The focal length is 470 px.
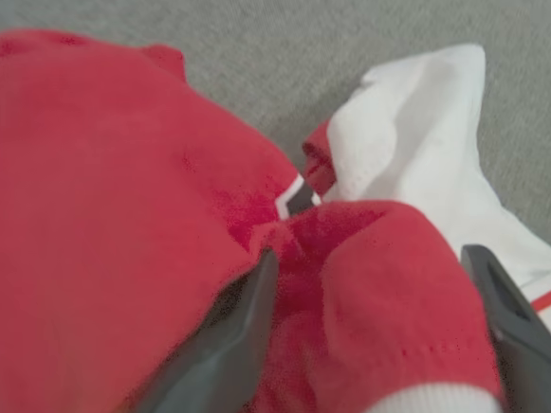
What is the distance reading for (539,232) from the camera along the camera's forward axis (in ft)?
0.55

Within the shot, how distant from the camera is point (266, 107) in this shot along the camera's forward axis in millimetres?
154

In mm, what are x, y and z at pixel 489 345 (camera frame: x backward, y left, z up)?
(-72, -35, -23)

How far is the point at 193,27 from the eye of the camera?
16.0 centimetres

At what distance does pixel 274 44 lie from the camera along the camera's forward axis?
0.17 meters

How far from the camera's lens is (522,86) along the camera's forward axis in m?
0.20

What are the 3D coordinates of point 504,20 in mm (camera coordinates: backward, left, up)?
(-211, -112, 93)

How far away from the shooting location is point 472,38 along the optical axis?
0.20m

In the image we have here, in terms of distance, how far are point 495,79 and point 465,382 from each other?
0.543 feet

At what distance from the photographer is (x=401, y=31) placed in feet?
0.61

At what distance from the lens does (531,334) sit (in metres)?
0.07

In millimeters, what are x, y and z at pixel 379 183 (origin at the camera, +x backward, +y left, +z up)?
(-111, -25, 5)

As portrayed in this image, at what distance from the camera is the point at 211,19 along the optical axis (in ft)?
0.54
